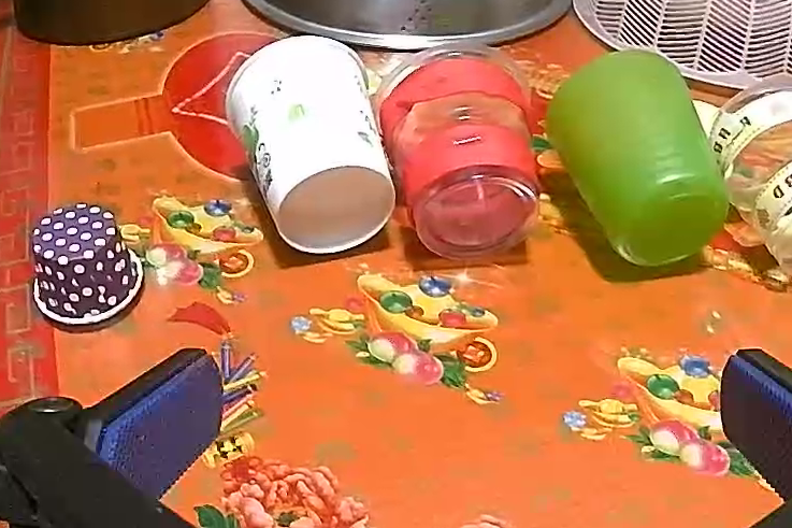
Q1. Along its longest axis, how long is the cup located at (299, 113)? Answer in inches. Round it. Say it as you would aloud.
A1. four inches

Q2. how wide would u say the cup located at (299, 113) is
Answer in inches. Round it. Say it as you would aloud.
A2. two inches

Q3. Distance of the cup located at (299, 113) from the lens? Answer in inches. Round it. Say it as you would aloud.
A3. thirteen inches

